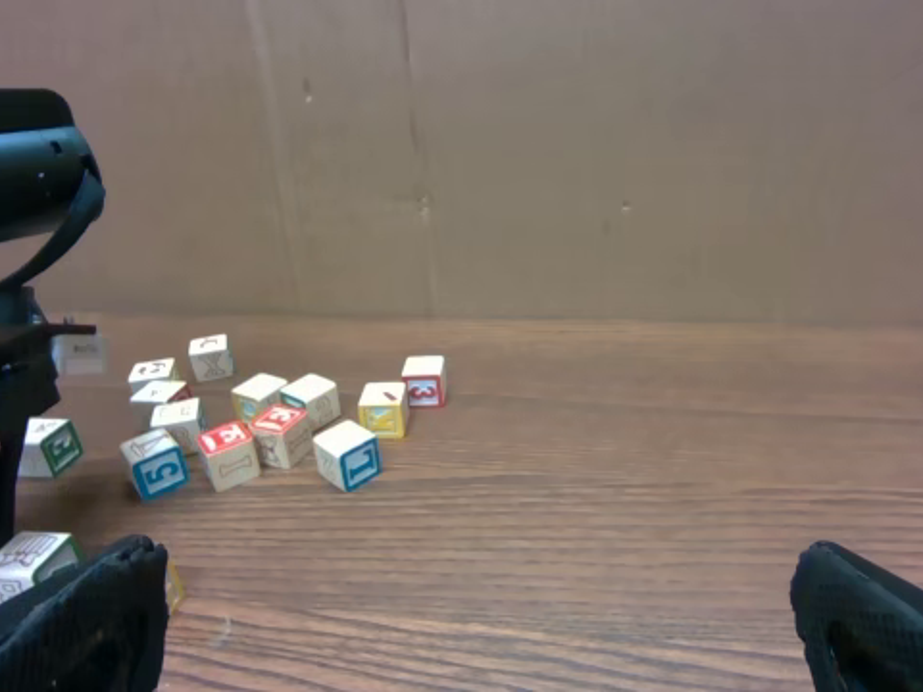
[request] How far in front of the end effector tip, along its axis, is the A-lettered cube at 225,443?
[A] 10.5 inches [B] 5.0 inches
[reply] A
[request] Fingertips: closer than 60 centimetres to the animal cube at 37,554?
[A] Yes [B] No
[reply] A
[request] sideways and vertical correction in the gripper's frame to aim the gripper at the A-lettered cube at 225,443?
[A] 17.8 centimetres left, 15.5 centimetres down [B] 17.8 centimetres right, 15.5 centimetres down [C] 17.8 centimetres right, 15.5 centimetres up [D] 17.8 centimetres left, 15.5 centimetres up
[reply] A
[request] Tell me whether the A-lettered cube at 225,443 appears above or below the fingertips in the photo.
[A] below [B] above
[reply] B
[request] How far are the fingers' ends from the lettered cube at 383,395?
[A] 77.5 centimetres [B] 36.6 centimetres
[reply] B
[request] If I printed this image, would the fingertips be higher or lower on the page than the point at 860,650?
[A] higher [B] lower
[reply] A
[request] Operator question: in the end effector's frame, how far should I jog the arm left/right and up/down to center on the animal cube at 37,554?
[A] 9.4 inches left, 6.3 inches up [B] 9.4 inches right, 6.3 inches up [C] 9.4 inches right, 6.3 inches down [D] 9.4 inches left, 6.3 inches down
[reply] D
